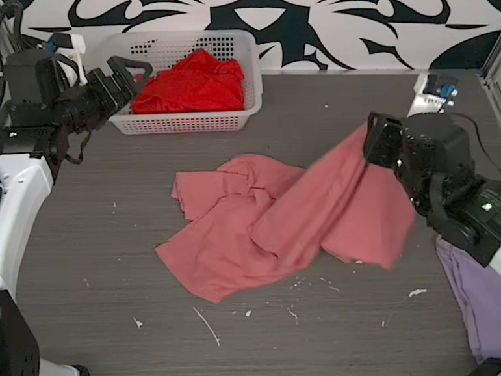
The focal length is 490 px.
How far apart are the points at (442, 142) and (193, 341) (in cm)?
55.3
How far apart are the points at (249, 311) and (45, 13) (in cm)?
79.9
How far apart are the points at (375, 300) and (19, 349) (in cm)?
62.3
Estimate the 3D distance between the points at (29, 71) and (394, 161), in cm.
47.6
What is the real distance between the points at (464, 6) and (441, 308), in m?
0.677
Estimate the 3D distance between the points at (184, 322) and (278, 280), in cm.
18.1
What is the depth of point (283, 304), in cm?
87.4
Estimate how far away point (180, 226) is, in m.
0.966
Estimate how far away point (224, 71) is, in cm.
116.9
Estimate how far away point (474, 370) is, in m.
0.700
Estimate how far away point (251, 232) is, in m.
0.935
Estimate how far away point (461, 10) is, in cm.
115.2
